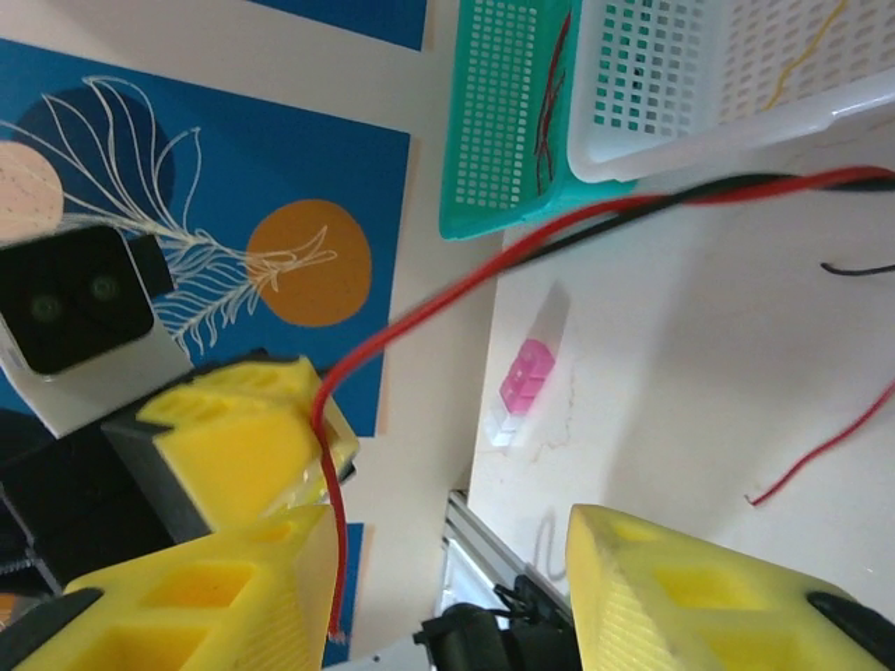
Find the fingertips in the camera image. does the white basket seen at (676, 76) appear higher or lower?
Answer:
Higher.
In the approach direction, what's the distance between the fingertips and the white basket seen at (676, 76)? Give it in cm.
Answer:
39.9 centimetres.
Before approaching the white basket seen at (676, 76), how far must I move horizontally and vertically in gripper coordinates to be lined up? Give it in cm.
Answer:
17.3 centimetres right, then 6.2 centimetres up.
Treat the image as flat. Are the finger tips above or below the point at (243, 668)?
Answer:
Above.
